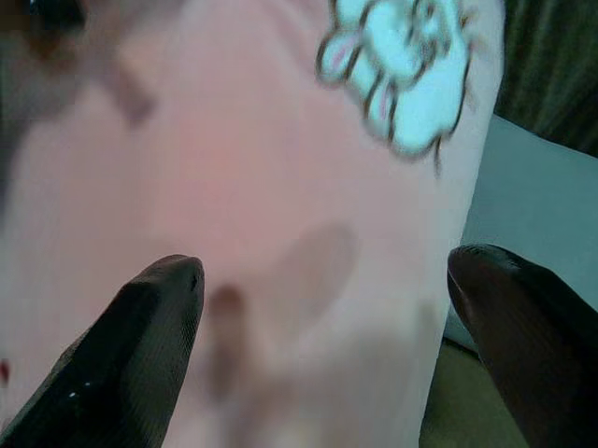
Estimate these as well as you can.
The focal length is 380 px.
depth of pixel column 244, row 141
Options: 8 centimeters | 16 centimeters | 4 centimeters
16 centimeters
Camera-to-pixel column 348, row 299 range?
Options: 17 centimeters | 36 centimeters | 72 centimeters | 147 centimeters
17 centimeters
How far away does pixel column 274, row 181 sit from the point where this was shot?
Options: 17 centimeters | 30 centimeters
17 centimeters
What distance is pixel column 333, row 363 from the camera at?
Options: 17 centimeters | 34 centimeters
17 centimeters
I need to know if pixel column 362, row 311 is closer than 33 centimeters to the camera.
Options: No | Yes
Yes
